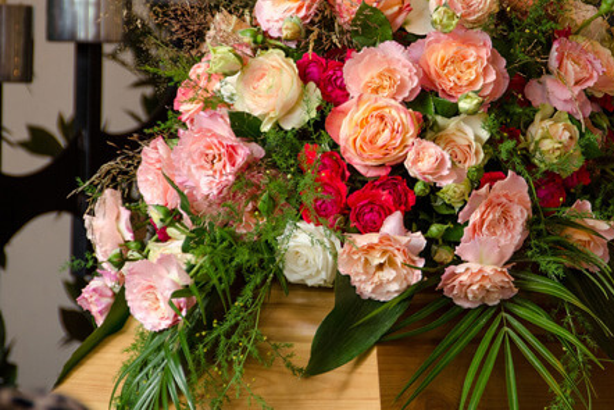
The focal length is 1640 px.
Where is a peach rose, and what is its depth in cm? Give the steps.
Position in the image: (460, 64)
Edge pixels: (407, 49), (509, 81)
Size in pixels = sqrt((509 - 407)^2 + (81 - 49)^2) = 107 px
Physical size: about 7.9 cm
Depth = focal length * physical size / size in pixels = 1640 * 7.9 / 107 = 121.1 cm
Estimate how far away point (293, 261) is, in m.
1.21
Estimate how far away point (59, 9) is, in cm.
161.7
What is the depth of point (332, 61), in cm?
124.7
